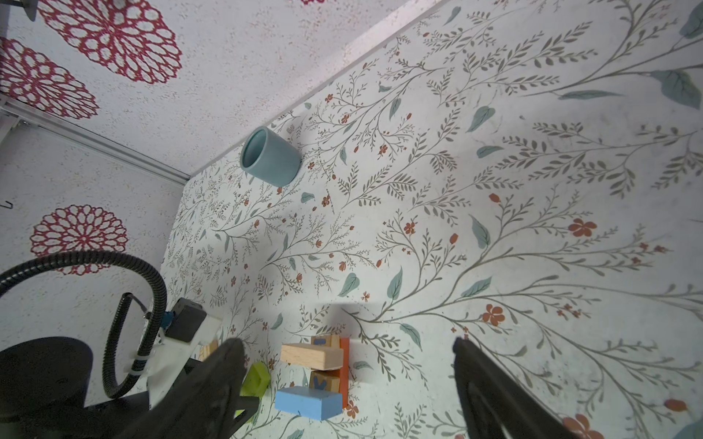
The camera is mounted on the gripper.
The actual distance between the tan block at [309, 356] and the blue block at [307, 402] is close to three centimetres.
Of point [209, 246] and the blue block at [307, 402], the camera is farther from point [209, 246].
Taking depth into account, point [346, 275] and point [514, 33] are thirty-two centimetres apart.
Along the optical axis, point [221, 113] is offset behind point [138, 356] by thirty-six centimetres.
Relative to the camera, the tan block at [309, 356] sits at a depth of twenty-three centimetres.
